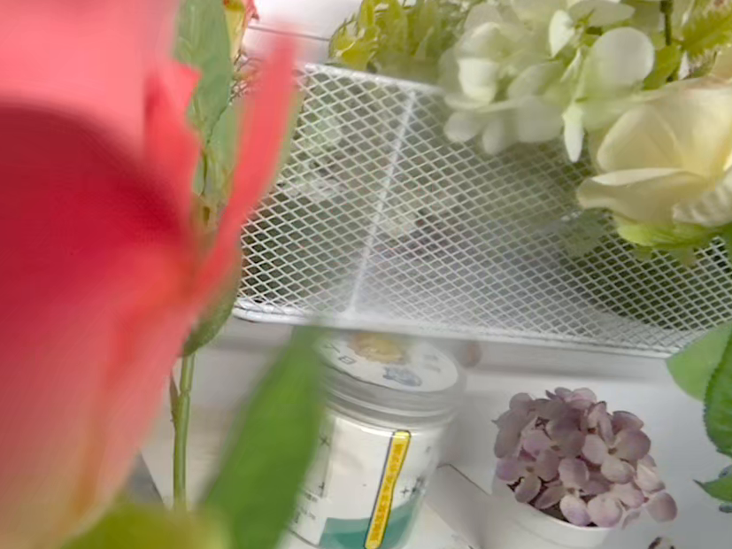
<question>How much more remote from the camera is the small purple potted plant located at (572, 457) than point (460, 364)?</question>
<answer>about 8.7 cm</answer>
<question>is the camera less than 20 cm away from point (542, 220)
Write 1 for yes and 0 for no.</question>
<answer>0</answer>
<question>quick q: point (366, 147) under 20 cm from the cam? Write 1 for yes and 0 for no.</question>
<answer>0</answer>
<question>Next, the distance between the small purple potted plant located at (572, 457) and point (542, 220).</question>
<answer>about 15.7 cm</answer>
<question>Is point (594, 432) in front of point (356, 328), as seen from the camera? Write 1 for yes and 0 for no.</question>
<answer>0</answer>
